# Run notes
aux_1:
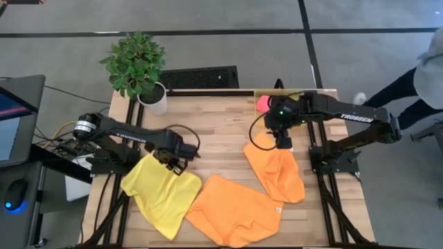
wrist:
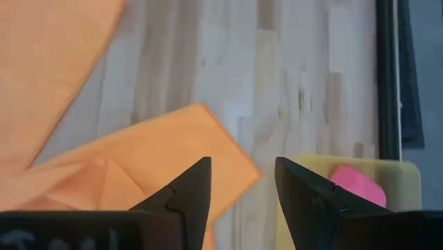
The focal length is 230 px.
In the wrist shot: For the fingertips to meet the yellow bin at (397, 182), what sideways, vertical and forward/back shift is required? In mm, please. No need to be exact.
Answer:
Should be 251 millimeters right, 138 millimeters down and 186 millimeters forward.
